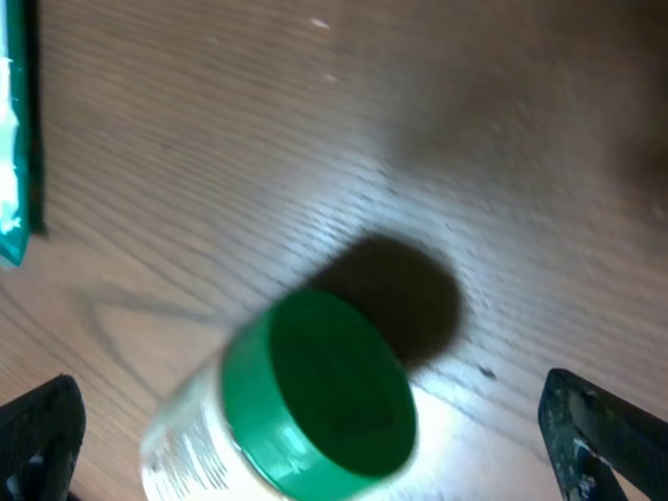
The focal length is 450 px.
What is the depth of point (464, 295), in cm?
15.5
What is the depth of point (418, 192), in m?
0.153
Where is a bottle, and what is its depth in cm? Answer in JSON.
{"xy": [284, 425], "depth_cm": 12.3}
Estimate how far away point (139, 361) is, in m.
0.243
